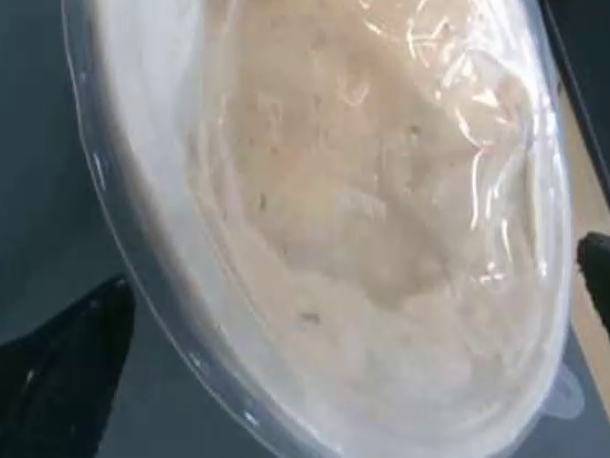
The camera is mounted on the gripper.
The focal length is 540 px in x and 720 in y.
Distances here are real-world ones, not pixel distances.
Operator: how far point 11,294 from point 288,409
Robot: About 6.8 centimeters.
Operator: What depth would a depth sensor at the camera report for point 379,77?
Robot: About 18.7 centimeters from the camera.
Operator: At what distance from the camera does point 13,165 appear?
Robot: Point 13,165 sits about 12.7 centimeters away.
Operator: Tell me how far into the scene point 288,409 sits, measured from the camera.
Robot: Maybe 10.8 centimeters.
Operator: Tell me how far it is between point 379,77 and point 390,121.
Robot: Around 1.2 centimeters, point to point.
